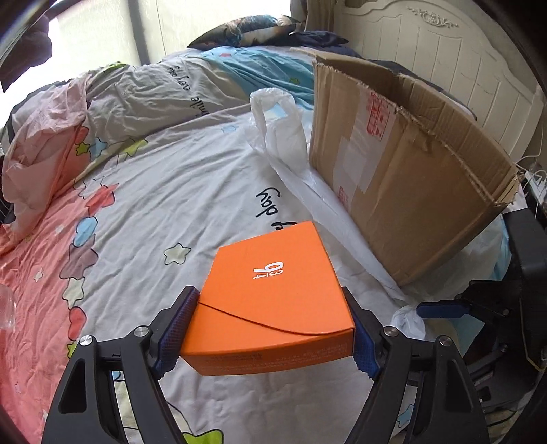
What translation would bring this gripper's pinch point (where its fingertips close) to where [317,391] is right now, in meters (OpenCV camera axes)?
(0.047, 0.107, 0.016)

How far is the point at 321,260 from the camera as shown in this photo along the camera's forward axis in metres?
0.11

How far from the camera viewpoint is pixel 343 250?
22.2 centimetres

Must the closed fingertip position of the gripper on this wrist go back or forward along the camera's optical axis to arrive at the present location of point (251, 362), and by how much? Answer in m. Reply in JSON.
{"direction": "back", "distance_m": 0.051}

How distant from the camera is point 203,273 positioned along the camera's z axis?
211mm

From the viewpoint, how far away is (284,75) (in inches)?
18.26

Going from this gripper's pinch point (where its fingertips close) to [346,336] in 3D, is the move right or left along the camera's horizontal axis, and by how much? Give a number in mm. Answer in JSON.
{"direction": "right", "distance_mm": 33}

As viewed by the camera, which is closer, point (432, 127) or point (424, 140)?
point (424, 140)

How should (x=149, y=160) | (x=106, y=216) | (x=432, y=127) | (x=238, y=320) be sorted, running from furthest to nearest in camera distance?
(x=149, y=160) > (x=106, y=216) > (x=432, y=127) > (x=238, y=320)

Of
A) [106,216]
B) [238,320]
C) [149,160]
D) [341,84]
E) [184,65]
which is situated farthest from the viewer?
[184,65]

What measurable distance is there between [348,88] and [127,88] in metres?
0.49

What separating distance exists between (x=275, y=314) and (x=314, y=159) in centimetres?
25.0

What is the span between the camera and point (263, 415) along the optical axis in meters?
0.14

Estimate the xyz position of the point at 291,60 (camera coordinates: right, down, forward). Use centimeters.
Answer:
(7.4, -49.8, 44.7)

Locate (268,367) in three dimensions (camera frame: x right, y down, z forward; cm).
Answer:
(0.1, 6.1, 8.2)

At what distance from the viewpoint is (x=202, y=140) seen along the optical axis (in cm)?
36.1

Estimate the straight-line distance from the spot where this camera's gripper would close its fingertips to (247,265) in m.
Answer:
0.02

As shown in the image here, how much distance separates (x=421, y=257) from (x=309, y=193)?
15.4cm

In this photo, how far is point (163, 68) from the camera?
0.36 metres

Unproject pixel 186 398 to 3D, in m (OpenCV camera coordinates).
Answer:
(-0.075, 0.154, 0.142)

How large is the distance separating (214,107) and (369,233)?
0.42 meters

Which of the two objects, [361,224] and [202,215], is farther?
[202,215]

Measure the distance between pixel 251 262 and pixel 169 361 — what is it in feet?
0.25

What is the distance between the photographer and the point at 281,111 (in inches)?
10.94

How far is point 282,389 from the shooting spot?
150 millimetres

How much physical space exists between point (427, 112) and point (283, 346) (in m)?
0.34

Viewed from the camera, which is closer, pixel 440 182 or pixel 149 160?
pixel 440 182
